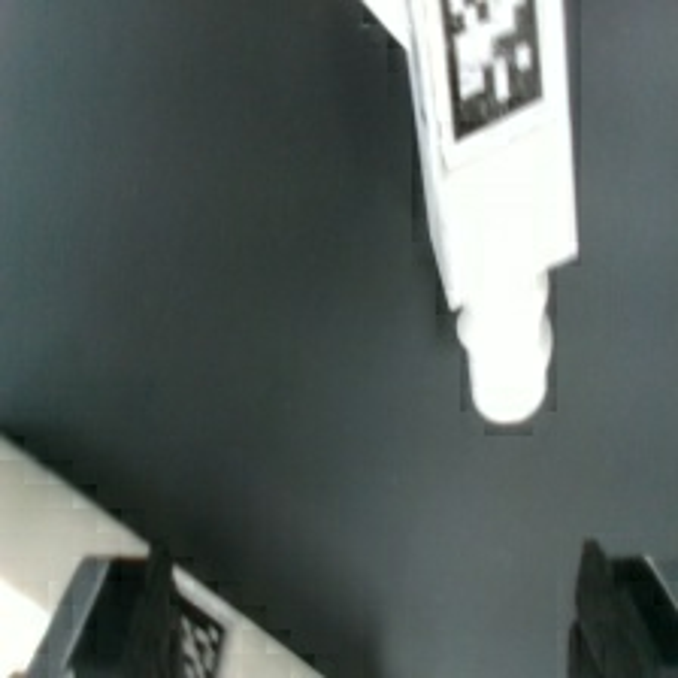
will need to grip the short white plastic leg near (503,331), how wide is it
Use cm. 2.1 cm
